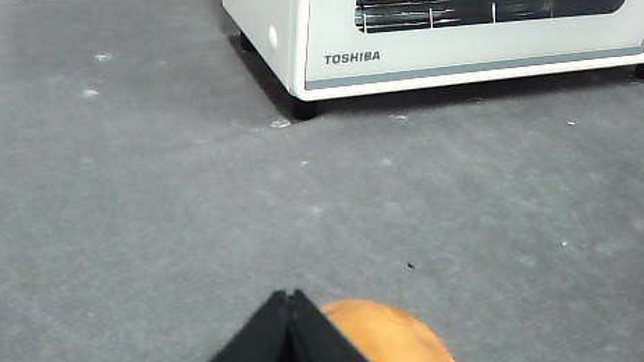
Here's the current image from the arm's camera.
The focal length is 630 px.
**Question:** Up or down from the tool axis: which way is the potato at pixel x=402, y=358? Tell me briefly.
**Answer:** Move the gripper down.

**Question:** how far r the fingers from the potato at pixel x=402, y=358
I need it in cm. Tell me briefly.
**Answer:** Around 9.3 centimeters to the potato at pixel x=402, y=358.

